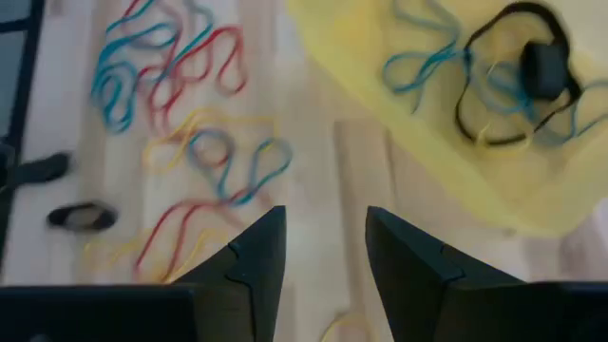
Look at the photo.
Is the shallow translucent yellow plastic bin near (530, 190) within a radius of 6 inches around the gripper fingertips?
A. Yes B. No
B
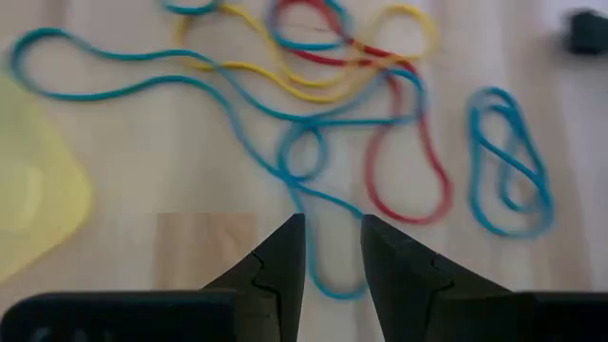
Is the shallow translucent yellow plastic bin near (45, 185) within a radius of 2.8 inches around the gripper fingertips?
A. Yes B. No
B
